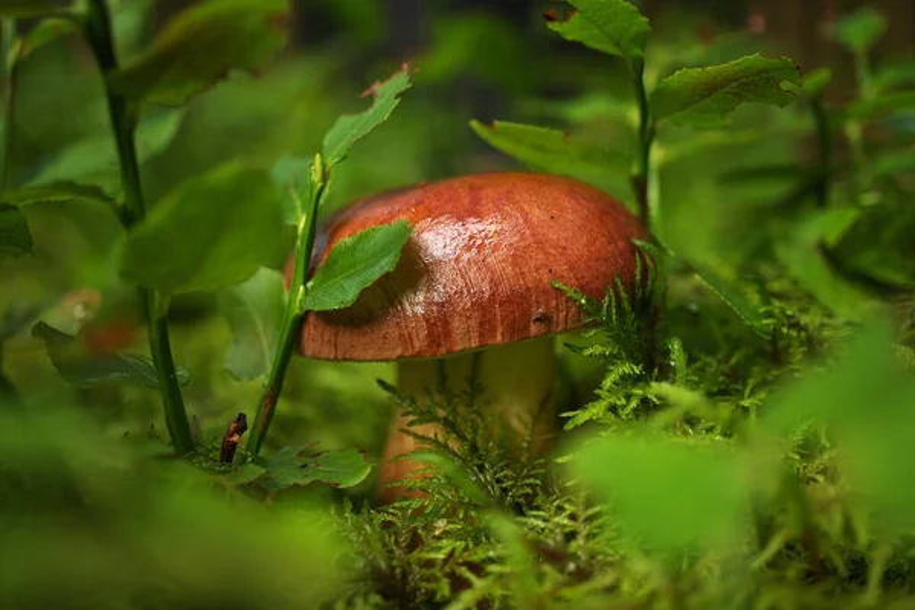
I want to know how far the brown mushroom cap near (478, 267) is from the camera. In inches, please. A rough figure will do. Approx. 8 in
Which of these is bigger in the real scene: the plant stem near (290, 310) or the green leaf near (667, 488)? The plant stem
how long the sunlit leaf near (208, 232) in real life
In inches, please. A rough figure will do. Approx. 1 in
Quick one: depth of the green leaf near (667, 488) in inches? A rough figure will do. Approx. 6 in
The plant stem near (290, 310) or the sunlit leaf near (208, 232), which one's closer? The sunlit leaf
